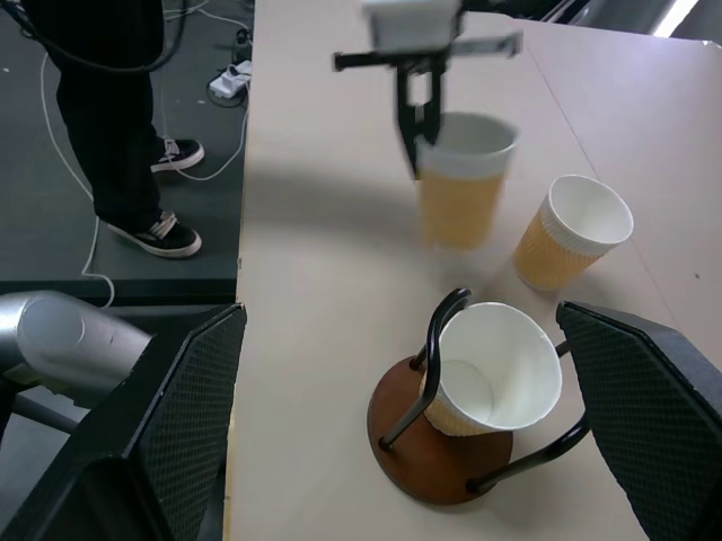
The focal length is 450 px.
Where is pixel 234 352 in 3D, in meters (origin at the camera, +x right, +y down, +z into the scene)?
(-0.027, 0.017, 0.095)

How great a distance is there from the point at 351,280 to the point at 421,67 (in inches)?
6.90

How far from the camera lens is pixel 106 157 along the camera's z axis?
0.949 m

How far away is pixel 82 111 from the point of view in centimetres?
86.3

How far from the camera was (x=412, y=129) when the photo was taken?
32.7cm

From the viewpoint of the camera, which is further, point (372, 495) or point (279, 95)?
point (279, 95)

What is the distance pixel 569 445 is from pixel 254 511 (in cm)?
18.9

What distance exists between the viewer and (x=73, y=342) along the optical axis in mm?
404

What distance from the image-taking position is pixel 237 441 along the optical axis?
295 mm

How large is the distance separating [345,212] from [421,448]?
22.1 cm

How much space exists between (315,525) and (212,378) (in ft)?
0.782

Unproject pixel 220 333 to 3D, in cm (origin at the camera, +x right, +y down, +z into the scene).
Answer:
(-2.7, 1.2, 8.6)

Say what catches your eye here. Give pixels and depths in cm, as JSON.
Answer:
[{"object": "tan-yellow paper cup", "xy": [461, 182], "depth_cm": 30.8}]

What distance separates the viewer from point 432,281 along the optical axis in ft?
1.297

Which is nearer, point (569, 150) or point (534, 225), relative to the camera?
point (534, 225)

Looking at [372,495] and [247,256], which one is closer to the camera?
[372,495]

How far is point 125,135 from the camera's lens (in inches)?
36.96

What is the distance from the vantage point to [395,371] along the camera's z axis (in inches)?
13.11
